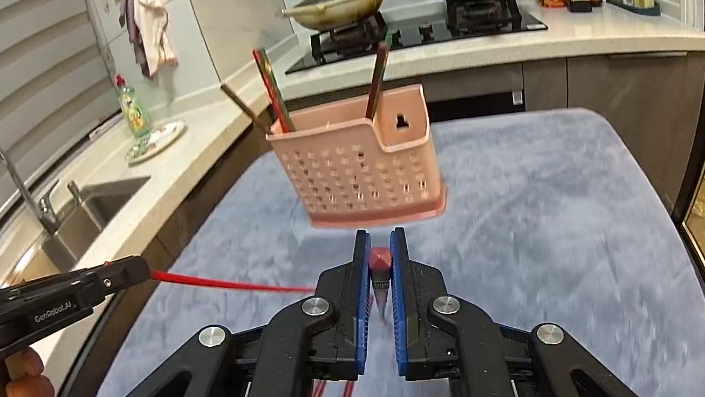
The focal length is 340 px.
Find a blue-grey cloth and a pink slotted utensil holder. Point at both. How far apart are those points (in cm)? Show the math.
Blue-grey cloth: at (554, 228), depth ~ 32.8 cm
Pink slotted utensil holder: at (356, 172), depth ~ 37.8 cm
Gap across the image ~ 22.7 cm
Depth gap = 37.8 - 32.8 = 5.0 cm
Distance = sqrt(gap across the image**2 + depth gap**2) = sqrt(22.7**2 + 5.0**2) = 23.2 cm
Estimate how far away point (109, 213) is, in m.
0.651
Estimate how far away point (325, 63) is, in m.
0.926
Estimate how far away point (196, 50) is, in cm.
84.0
